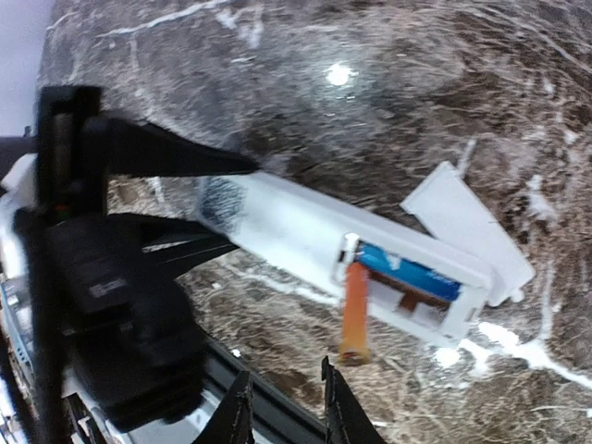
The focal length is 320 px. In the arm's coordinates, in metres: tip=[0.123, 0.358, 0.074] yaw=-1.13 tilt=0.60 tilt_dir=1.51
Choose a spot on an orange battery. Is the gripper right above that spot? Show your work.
Orange battery: pixel (356, 328)
Going straight down, the gripper lands at: (357, 308)
Error right in the picture: about 0.014 m
Error up in the picture: about 0.016 m (as if seen from straight overhead; perspective puts the point's pixel below the landing spot)
Picture right, in the arm's axes = (cos(yaw), sin(yaw)) = (cos(-1.13), sin(-1.13)) = (0.427, -0.904)
Picture up, in the arm's axes = (-sin(yaw), cos(yaw)) = (0.904, 0.427)
Move = error right * picture right + error up * picture up = 0.014 * (0.427, -0.904) + 0.016 * (0.904, 0.427) = (0.020, -0.006) m
Target = tip + move = (0.123, 0.358) + (0.020, -0.006) = (0.143, 0.352) m
Distance to move = sqrt(0.020^2 + (-0.006)^2) = 0.021 m
Lined up (within 0.02 m)? 0.021 >= 0.02, so no
